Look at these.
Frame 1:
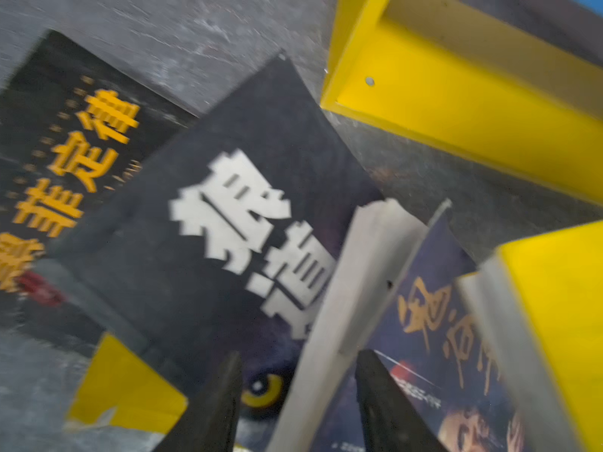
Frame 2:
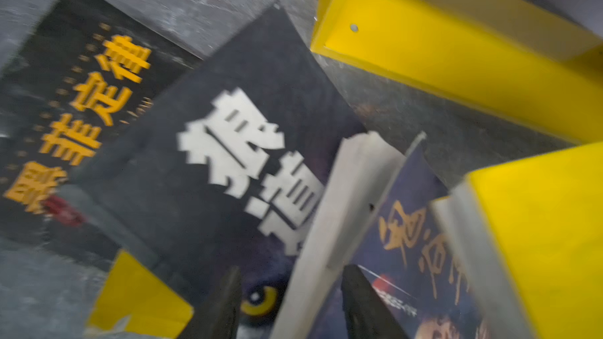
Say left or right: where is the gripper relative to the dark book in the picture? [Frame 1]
Right.

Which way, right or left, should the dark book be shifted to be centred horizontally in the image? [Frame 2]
Right.

